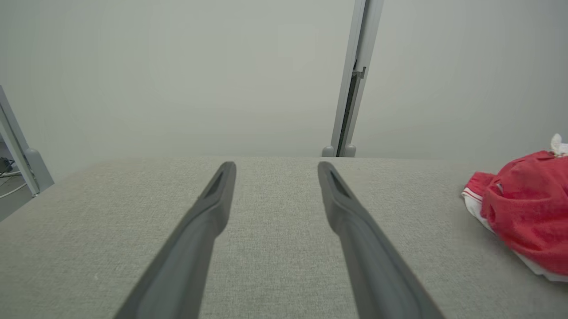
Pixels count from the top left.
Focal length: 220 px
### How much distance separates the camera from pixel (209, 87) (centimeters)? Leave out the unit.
62.8

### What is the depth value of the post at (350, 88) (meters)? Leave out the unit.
0.694

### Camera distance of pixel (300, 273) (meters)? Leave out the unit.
0.201

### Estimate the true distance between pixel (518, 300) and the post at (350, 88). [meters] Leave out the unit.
0.639

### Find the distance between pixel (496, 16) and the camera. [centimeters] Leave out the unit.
59.3

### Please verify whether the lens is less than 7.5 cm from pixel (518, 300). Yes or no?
No.

